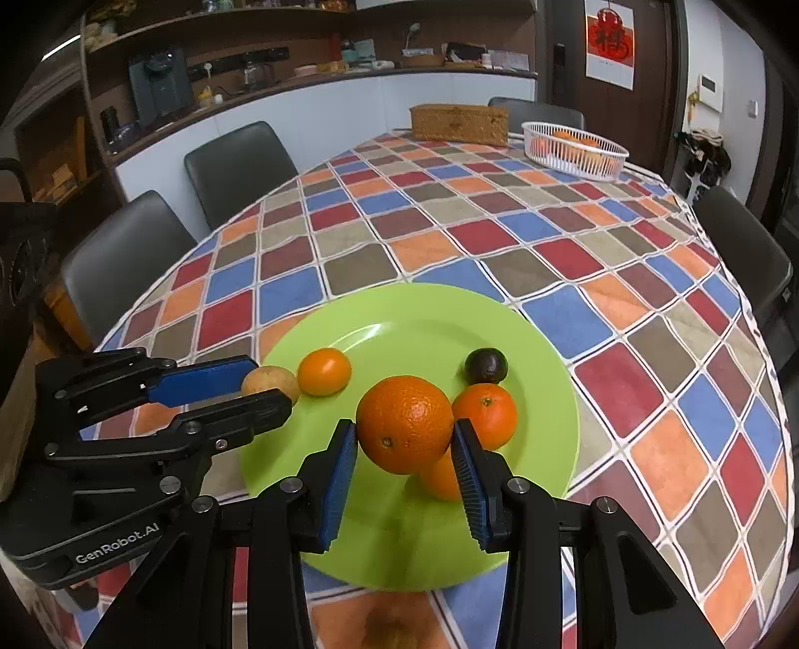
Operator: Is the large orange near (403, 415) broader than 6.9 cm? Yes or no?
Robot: no
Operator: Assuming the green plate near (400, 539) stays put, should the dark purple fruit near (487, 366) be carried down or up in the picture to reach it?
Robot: down
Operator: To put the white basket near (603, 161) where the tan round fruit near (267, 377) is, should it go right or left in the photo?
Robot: left
